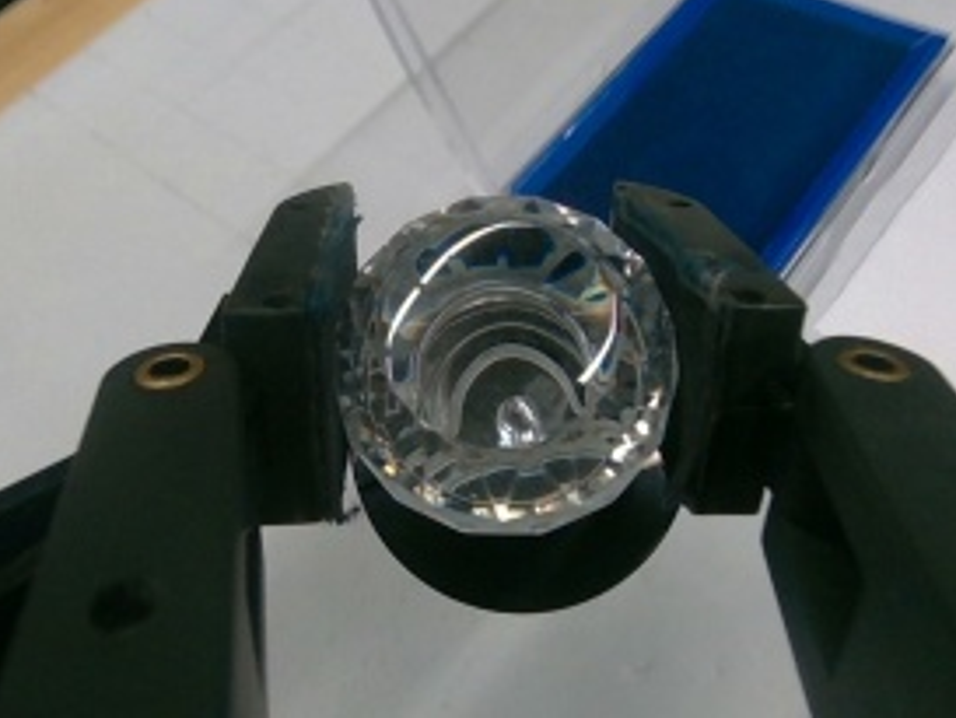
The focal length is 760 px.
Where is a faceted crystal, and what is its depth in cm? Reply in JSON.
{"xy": [509, 344], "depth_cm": 9.5}
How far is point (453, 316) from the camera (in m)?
0.095
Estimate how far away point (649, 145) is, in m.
0.244
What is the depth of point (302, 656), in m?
0.194
